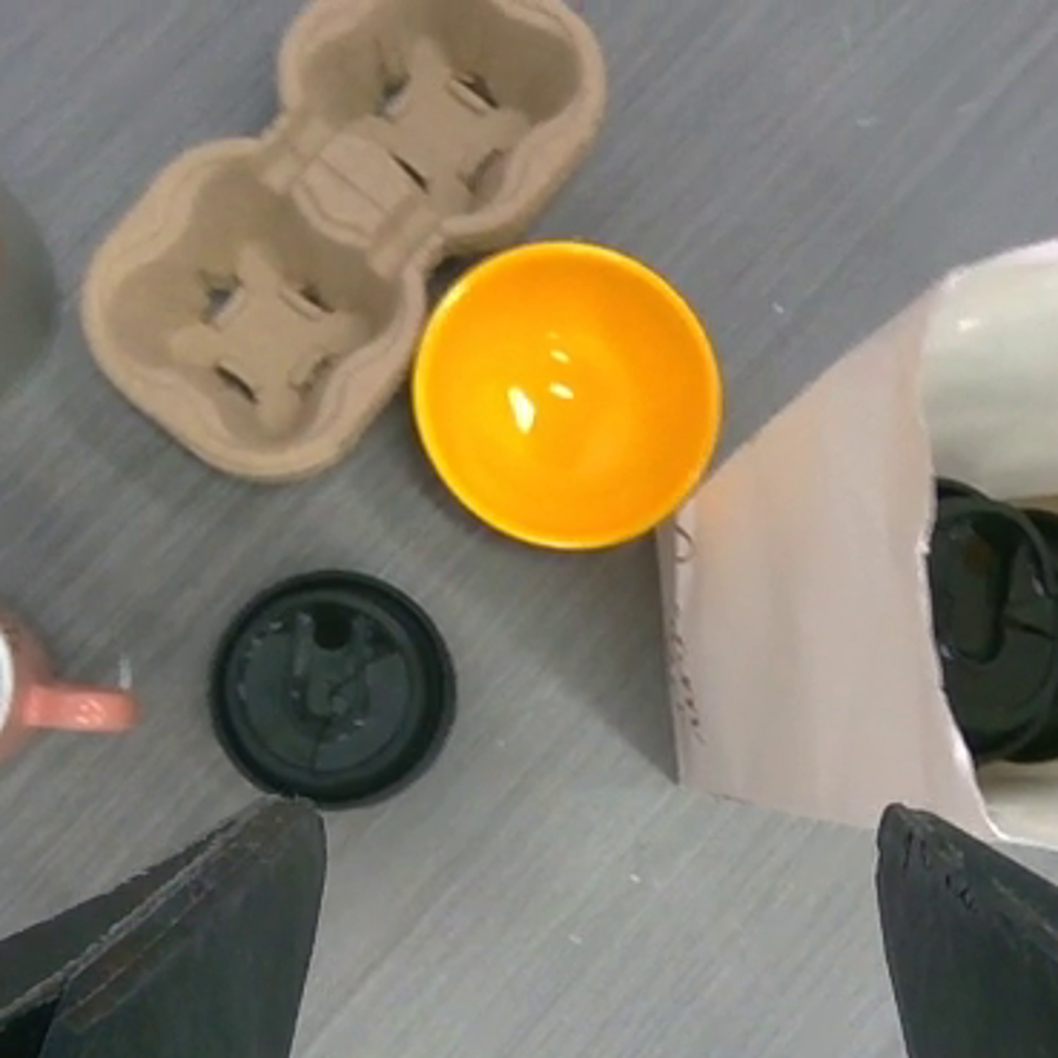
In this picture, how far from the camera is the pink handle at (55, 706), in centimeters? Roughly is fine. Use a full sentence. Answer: From the viewpoint of this photo, the pink handle at (55, 706) is 36 centimeters away.
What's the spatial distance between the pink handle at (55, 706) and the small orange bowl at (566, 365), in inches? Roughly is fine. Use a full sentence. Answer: The direct distance between the pink handle at (55, 706) and the small orange bowl at (566, 365) works out to 9 inches.
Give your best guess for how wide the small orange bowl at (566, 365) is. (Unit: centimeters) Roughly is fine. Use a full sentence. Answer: From the image, the width of the small orange bowl at (566, 365) is estimated at 11 centimeters.
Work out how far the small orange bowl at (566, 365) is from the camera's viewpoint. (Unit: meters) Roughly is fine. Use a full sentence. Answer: From the lens, the small orange bowl at (566, 365) is about 0.44 meters away.
